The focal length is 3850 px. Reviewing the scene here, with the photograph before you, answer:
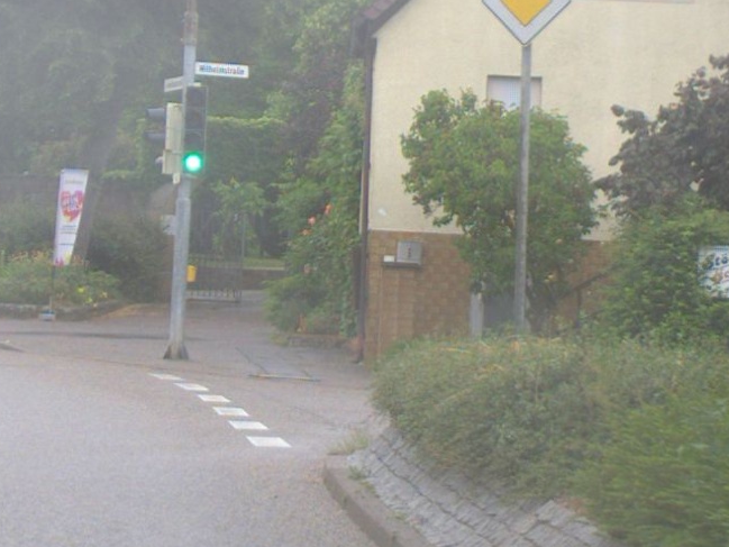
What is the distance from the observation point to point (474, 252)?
163 feet

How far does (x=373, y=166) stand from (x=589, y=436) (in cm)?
4265

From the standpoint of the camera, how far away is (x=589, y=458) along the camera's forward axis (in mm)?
15963

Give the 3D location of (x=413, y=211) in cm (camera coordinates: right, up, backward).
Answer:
(63, 79, -4965)

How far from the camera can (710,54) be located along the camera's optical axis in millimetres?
49759

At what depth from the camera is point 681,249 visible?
147 ft

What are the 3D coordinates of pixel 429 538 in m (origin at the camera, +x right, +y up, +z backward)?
(0.28, -1.15, -16.83)

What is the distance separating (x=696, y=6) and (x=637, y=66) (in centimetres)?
108

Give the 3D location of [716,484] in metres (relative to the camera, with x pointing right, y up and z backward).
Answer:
(1.07, -0.64, -11.86)

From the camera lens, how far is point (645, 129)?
49.7 meters

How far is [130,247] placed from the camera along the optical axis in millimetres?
69242

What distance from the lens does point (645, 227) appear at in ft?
163

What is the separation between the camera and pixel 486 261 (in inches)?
1953

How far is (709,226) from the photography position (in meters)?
44.7
